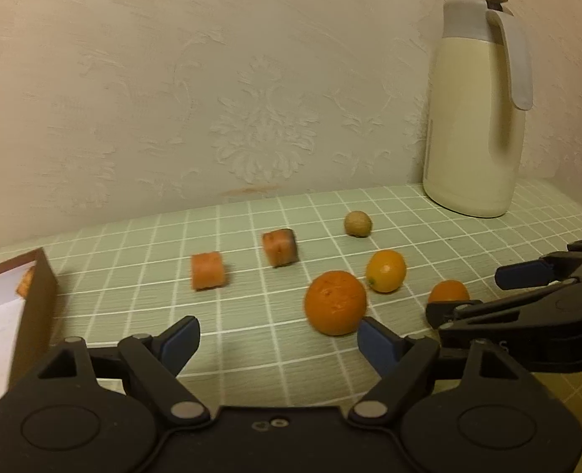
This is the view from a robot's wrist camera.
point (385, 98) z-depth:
0.388 m.
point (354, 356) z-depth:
0.189 m.
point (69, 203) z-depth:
0.364 m.
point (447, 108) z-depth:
0.312 m.
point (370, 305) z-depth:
0.229 m.
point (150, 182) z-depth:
0.381 m.
